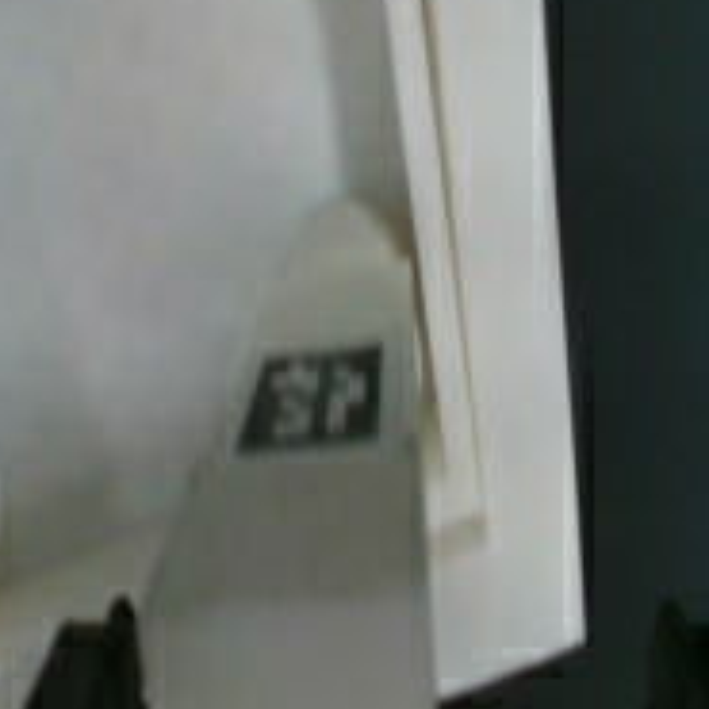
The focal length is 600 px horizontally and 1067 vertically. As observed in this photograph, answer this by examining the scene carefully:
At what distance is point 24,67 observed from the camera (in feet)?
0.464

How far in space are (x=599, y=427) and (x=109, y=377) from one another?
0.420 feet

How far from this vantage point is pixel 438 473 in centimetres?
13.4

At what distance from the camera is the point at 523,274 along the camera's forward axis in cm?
12.5

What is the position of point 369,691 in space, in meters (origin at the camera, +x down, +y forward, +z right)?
(0.021, 0.066, 0.002)

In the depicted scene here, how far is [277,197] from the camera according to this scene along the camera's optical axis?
146 millimetres

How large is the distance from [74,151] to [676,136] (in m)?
0.145

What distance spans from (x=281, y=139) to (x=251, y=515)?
8.1 cm

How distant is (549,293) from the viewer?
126 mm

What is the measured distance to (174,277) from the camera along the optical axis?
0.150m

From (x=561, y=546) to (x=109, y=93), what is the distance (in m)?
0.120

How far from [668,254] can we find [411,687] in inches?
4.62

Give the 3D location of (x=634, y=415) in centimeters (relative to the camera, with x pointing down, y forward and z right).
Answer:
(0.9, 16.0, 7.4)

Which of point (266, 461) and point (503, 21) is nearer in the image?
point (266, 461)

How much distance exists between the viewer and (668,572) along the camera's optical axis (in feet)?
0.555

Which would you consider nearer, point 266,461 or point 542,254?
point 266,461

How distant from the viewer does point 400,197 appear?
0.146 metres

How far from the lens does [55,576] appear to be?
0.527 feet

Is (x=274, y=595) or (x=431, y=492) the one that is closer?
(x=274, y=595)

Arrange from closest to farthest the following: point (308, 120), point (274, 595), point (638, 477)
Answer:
point (274, 595)
point (308, 120)
point (638, 477)

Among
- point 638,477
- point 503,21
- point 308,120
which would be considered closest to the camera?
point 503,21

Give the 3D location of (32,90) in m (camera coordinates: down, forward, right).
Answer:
(-0.035, 0.142, -0.076)
